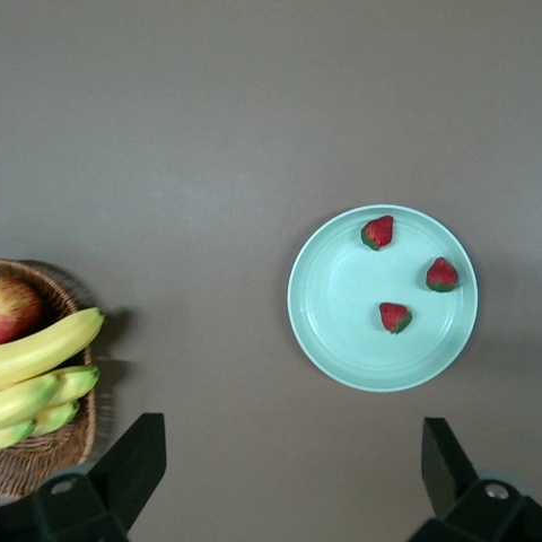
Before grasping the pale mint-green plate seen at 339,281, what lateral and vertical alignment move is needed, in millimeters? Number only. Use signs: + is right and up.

29, 28

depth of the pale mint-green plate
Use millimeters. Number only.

484

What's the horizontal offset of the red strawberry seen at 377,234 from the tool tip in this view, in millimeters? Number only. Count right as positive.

67

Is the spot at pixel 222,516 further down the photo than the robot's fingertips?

yes

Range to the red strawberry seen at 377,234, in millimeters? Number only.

450

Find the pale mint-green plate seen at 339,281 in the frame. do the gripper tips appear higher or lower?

lower

